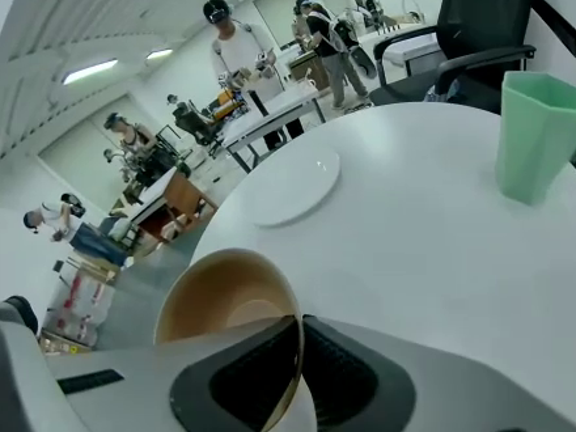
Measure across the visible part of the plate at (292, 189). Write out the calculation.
Real size ≈ 14.4 cm
Edge pixels: (250, 210), (340, 161)
Size in the image = sqrt((340 - 250)^2 + (210 - 161)^2) = 102 px
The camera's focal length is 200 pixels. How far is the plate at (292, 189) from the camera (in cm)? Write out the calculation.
Distance = focal length * real size / size in the image = 200 * 14.4 / 102 = 28.2 cm
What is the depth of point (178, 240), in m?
1.867
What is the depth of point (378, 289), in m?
0.144
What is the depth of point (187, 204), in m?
1.709
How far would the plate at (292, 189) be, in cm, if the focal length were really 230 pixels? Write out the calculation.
Distance = focal length * real size / size in the image = 230 * 14.4 / 102 = 32.5 cm
